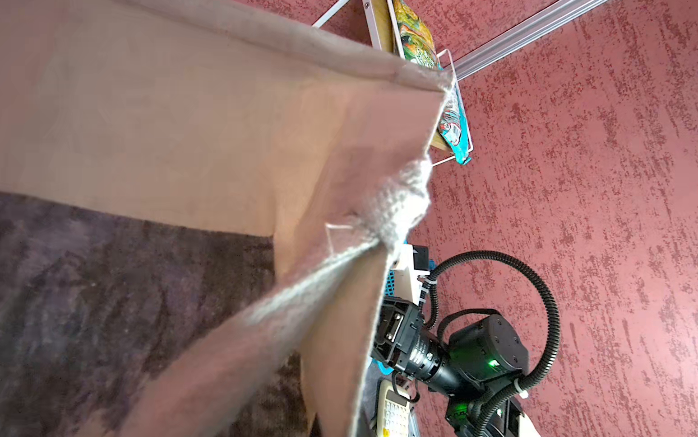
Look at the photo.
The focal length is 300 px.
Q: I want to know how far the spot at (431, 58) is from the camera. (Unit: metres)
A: Approximately 0.48 metres.
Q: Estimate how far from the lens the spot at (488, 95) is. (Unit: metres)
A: Approximately 0.74 metres.
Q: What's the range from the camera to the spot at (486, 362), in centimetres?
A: Approximately 32 centimetres.
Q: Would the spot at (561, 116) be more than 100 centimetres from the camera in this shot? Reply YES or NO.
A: NO.
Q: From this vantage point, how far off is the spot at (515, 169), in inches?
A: Approximately 28 inches.
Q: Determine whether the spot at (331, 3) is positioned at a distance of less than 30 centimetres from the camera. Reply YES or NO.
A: NO.
